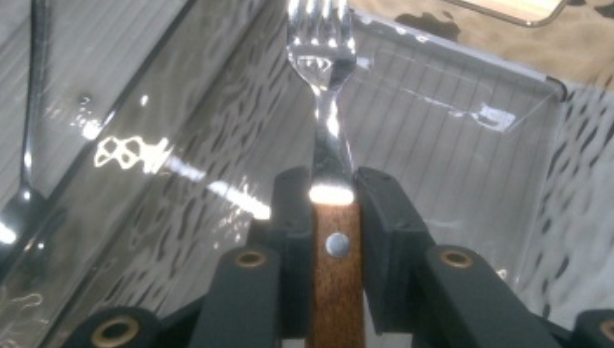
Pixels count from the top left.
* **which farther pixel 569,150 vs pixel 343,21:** pixel 569,150
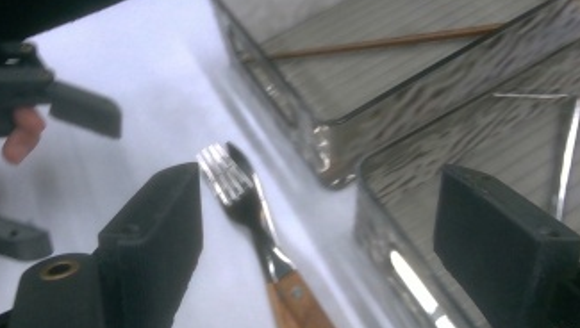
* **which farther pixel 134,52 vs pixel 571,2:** pixel 134,52
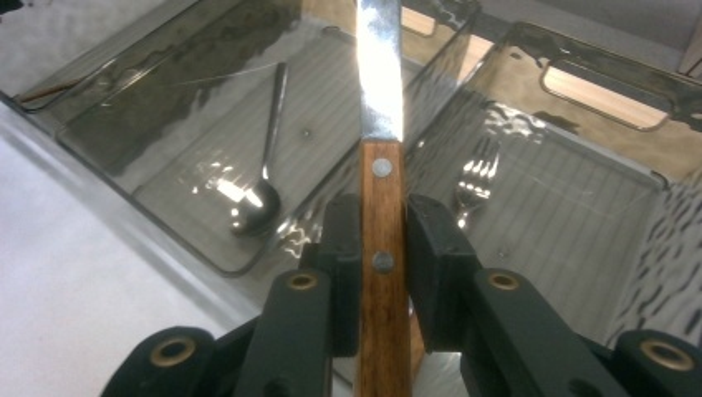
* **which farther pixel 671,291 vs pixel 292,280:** pixel 671,291
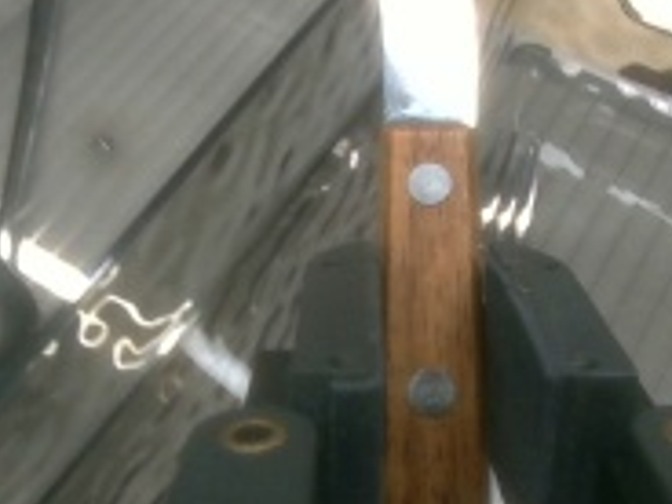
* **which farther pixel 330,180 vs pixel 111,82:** pixel 111,82
